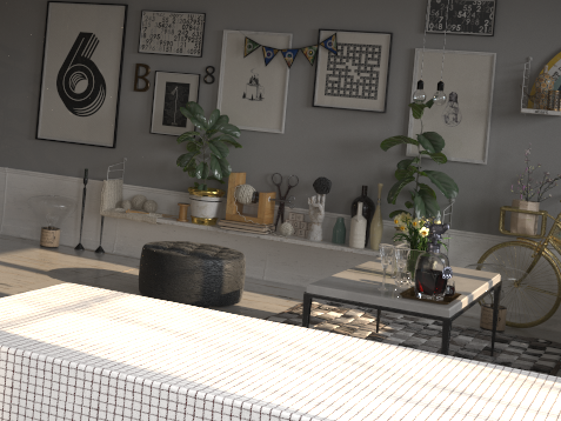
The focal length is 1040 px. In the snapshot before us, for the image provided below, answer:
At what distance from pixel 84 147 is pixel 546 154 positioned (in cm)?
378

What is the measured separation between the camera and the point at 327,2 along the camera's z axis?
805 cm

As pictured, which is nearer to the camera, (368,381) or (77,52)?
(368,381)

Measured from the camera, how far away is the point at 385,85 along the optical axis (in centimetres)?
791

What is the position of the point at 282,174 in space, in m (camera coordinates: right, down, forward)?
(0.02, -0.28, 8.28)

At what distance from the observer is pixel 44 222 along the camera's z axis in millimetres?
8666

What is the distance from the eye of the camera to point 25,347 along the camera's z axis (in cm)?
247

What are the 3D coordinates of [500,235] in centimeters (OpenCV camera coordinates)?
(155, 16, 773)

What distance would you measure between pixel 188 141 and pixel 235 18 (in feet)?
3.56

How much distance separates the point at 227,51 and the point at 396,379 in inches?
237

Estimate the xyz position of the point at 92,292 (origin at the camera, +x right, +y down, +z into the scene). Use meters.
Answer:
(-0.58, 0.25, 3.20)

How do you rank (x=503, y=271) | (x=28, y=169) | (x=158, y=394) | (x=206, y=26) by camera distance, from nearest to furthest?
(x=158, y=394) → (x=503, y=271) → (x=206, y=26) → (x=28, y=169)

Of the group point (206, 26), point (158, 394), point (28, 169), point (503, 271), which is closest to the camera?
point (158, 394)

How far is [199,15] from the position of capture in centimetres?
841

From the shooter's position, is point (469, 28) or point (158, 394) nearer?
point (158, 394)

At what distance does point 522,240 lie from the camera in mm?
7460

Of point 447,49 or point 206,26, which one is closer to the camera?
point 447,49

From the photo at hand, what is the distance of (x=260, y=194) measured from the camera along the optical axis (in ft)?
26.5

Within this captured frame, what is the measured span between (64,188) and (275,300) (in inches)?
97.3

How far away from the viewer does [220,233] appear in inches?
335

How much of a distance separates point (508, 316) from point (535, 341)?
2.24 feet

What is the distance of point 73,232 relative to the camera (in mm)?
8992

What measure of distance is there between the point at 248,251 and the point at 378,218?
1.18m
